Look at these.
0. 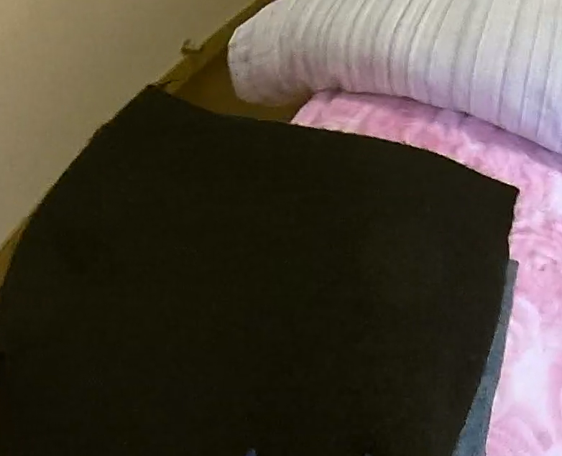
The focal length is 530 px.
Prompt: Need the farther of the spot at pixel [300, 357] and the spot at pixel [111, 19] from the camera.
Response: That's the spot at pixel [111, 19].

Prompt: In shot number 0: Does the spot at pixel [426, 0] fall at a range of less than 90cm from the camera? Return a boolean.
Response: True

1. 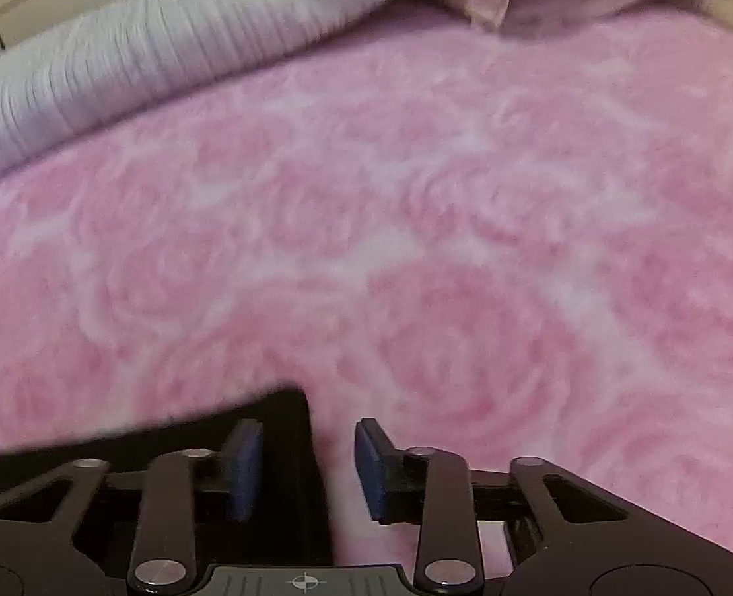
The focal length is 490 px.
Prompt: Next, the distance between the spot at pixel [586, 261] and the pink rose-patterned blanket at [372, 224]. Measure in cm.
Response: 13.3cm

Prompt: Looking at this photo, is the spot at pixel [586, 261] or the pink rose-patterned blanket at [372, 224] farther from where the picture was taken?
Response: I think the pink rose-patterned blanket at [372, 224].

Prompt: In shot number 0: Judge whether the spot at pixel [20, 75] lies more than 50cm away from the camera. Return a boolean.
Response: True

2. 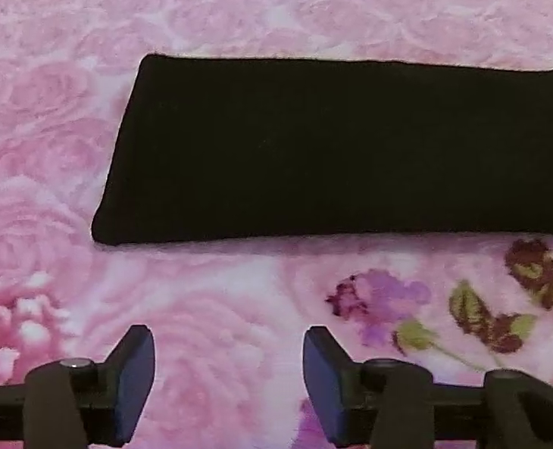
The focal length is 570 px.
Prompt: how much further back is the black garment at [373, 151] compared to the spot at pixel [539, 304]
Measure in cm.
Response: Just about 8.4cm.

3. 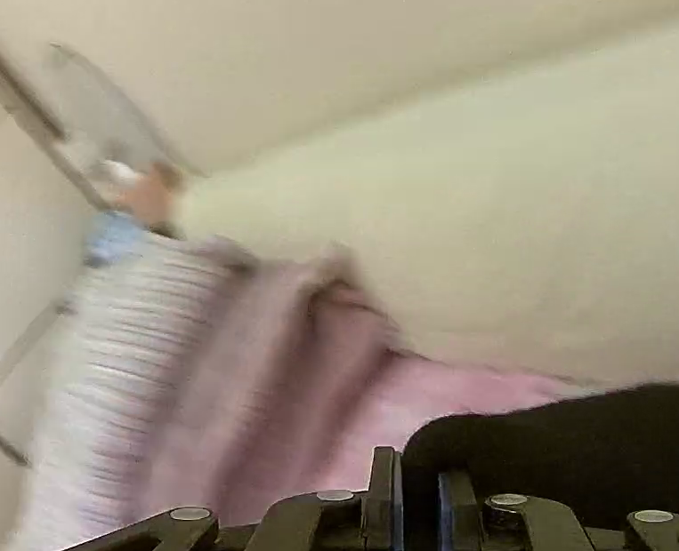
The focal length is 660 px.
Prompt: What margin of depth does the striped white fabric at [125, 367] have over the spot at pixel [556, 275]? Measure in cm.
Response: Close to 22.1cm.

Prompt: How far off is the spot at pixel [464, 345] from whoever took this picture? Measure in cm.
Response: Its depth is about 77.8cm.

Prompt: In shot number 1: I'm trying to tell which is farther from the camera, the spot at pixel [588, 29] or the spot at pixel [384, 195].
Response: The spot at pixel [588, 29], it's more distant.

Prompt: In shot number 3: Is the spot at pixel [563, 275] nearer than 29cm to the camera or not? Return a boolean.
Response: False

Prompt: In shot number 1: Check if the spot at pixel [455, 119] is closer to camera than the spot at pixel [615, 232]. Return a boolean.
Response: False

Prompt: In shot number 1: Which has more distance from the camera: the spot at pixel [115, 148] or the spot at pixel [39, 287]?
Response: Looks like the spot at pixel [115, 148].

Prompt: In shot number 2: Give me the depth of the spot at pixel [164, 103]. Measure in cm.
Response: 46.0cm.

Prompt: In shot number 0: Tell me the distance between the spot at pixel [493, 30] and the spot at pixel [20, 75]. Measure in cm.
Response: Roughly 105.8cm.

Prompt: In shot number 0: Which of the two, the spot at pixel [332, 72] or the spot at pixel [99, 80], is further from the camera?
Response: The farther one is the spot at pixel [99, 80].

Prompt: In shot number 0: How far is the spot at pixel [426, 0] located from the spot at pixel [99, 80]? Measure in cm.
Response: approx 108.0cm

